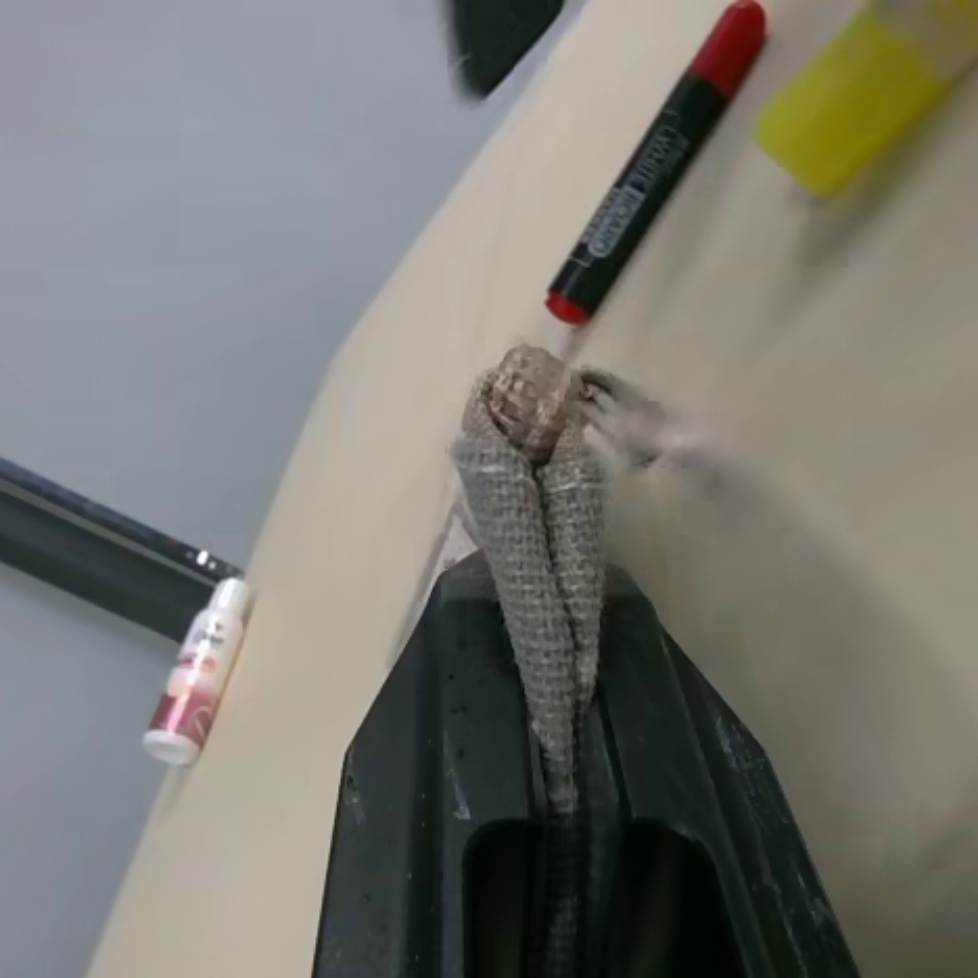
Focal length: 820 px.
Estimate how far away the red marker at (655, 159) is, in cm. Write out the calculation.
Actual size ≈ 1.5 cm
Edge pixels: (638, 149), (681, 176)
Size in the image = √((681 − 638)² + (176 − 149)²) = 51 px
Distance from the camera = focal length × actual size / size in the image = 820 × 1.5 / 51 = 24.1 cm
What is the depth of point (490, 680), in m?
0.065
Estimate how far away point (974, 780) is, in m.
0.079
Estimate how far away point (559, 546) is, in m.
0.070
